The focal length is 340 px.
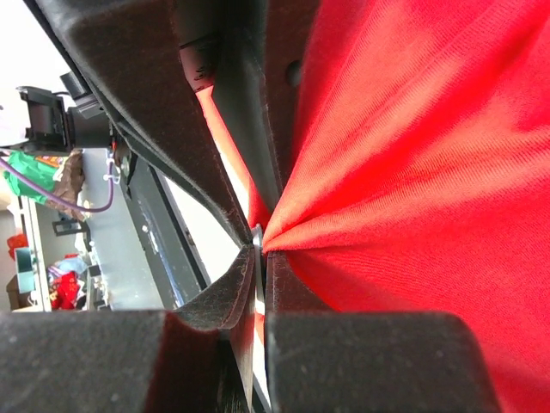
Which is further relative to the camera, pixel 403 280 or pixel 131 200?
pixel 131 200

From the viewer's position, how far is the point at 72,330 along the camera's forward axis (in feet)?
0.108

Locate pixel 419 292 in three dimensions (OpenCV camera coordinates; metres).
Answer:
(0.055, 0.032, 0.129)

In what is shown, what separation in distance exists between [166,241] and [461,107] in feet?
1.246

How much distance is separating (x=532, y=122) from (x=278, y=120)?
0.265ft

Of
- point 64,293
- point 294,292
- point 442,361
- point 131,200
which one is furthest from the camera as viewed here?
point 64,293

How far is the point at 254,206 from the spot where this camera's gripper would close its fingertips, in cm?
2.4

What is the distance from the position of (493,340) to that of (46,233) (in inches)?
102.47

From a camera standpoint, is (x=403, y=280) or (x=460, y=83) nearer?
(x=460, y=83)

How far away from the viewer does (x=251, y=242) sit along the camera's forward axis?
0.147 m

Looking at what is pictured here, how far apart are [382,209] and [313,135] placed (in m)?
0.037

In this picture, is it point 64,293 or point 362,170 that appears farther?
point 64,293

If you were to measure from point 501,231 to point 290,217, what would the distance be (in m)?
0.072

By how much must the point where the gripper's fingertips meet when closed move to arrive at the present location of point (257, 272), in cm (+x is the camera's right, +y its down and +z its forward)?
(-0.2, 0.6, -1.2)

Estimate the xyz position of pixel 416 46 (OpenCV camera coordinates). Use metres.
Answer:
(0.048, -0.056, 0.115)

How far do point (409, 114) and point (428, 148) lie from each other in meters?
0.014

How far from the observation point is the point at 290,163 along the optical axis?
13.5 cm

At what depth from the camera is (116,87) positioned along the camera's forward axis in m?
0.076

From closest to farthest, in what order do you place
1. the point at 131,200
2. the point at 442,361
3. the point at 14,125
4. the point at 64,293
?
the point at 442,361, the point at 14,125, the point at 131,200, the point at 64,293

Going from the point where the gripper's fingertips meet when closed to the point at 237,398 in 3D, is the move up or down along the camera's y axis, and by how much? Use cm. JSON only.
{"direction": "down", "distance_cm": 2.4}

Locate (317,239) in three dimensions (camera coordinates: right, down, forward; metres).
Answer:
(0.015, 0.012, 0.130)

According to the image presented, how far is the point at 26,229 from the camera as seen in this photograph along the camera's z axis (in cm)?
214.9

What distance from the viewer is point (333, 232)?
128 mm

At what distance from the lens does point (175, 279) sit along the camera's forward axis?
413 millimetres

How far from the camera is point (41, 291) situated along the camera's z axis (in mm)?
1915

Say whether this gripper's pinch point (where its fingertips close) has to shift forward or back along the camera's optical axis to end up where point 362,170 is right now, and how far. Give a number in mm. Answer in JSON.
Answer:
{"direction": "back", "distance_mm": 25}

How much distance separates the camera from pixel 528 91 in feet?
0.344
